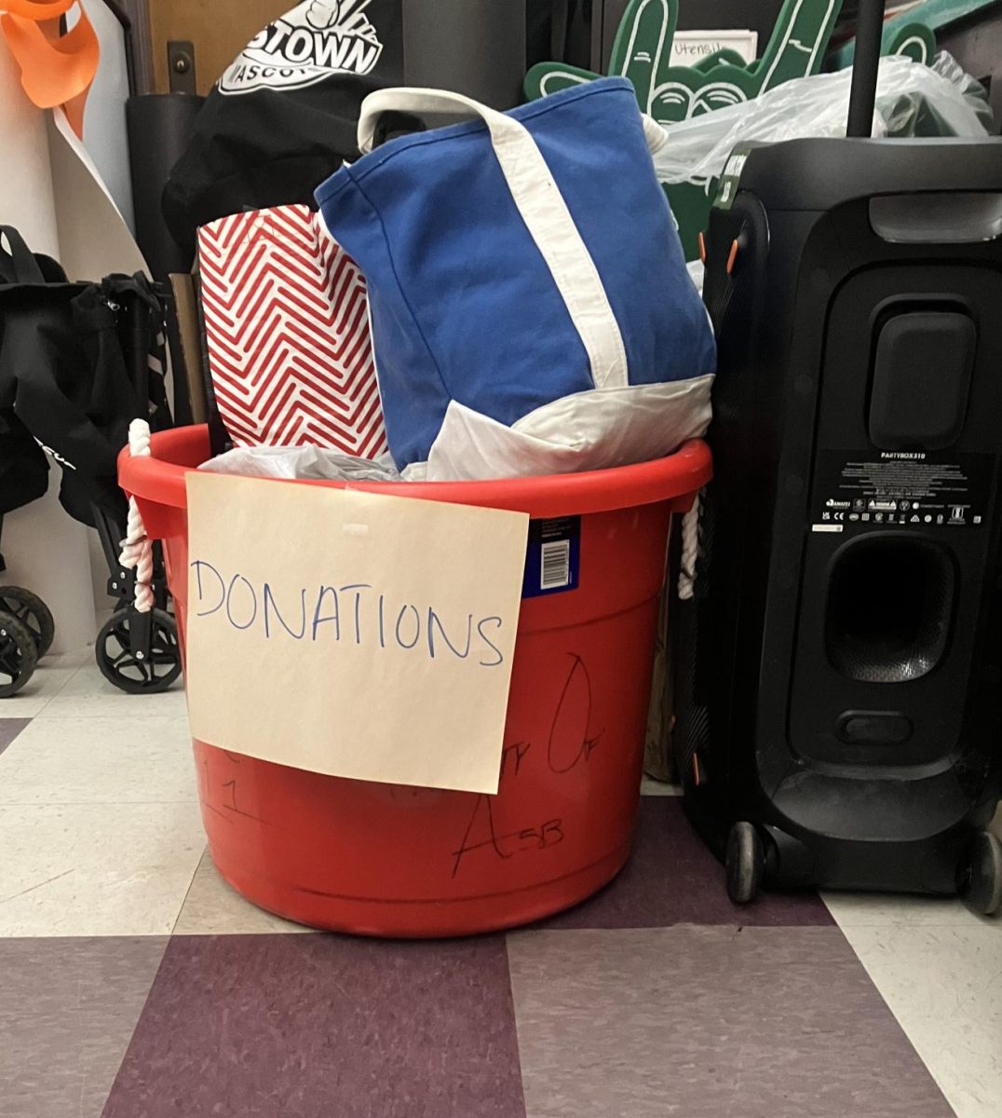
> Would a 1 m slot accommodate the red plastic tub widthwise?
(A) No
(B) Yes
(B)
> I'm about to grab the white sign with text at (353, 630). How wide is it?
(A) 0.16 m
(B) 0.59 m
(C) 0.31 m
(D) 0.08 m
(C)
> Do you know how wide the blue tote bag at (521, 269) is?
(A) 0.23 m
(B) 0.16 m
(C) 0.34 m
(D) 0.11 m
(C)
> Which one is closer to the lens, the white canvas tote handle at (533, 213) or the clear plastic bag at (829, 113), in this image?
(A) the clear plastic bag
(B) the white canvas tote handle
(B)
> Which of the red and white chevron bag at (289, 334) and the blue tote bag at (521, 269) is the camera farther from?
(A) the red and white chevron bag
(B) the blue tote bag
(A)
